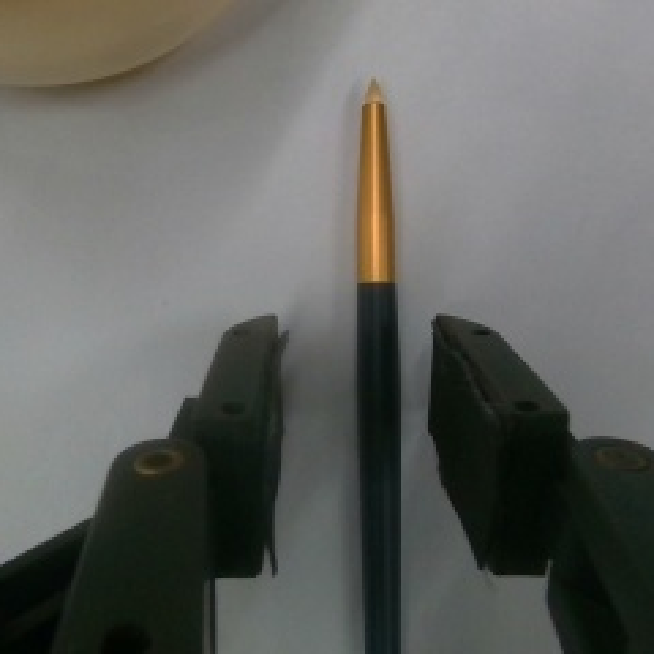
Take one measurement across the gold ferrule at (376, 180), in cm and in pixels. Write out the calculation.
True size ≈ 4.0 cm
Edge pixels: (376, 85), (376, 282)
Size in the image = 282 - 85 = 197 px
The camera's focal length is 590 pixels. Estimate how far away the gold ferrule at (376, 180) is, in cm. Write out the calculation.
Depth = focal length · true size / size in the image = 590 · 4.0 / 197 = 12.0 cm
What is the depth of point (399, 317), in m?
0.12
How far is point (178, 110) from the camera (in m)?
0.12
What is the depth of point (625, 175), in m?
0.12
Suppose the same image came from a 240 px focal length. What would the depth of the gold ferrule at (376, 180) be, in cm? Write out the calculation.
Depth = focal length · true size / size in the image = 240 · 4.0 / 197 = 4.9 cm
